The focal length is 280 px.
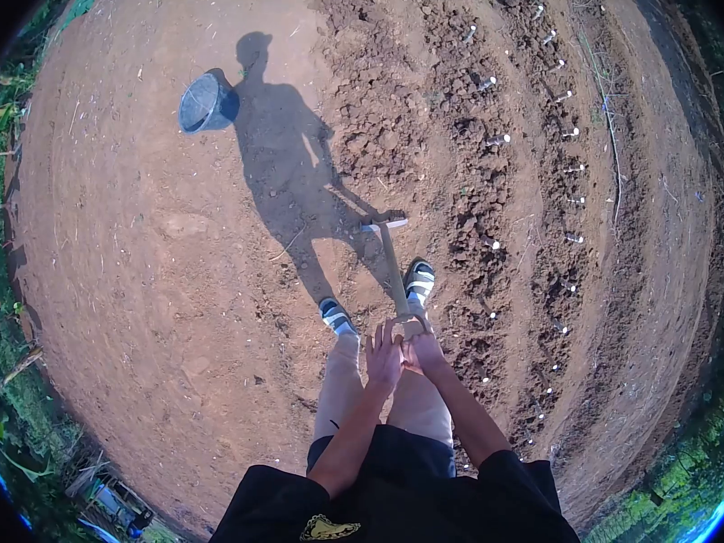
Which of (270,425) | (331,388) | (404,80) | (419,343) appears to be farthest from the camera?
(270,425)

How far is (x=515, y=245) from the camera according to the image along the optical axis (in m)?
1.142

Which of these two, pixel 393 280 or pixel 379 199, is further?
pixel 379 199

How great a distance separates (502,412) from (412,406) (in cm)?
123.6

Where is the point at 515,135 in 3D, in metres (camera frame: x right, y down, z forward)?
(0.679, -0.613, 0.992)

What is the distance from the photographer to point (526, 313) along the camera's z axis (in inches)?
48.14

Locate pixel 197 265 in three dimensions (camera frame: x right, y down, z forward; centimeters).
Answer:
(-97.2, -3.9, 143.6)

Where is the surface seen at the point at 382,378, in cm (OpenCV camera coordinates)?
(4.3, 23.1, 57.0)

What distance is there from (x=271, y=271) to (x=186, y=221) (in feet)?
2.119

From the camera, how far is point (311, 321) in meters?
1.322

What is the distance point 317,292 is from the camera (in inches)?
50.28

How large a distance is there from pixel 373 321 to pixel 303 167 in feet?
2.500

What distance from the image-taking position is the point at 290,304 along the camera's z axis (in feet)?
4.230

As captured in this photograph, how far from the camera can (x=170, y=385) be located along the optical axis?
1693 mm

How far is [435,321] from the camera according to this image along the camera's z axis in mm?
1324

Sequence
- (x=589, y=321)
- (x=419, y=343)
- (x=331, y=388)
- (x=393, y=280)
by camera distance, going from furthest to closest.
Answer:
1. (x=589, y=321)
2. (x=393, y=280)
3. (x=331, y=388)
4. (x=419, y=343)

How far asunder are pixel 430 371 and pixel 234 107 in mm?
1464

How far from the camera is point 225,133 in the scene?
4.127 feet

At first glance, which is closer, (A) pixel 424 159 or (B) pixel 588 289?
(A) pixel 424 159

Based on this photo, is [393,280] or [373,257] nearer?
[393,280]

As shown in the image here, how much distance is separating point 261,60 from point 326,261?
1.055 meters

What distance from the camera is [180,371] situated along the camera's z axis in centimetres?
163.4

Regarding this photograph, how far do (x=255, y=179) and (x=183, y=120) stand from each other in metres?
0.584
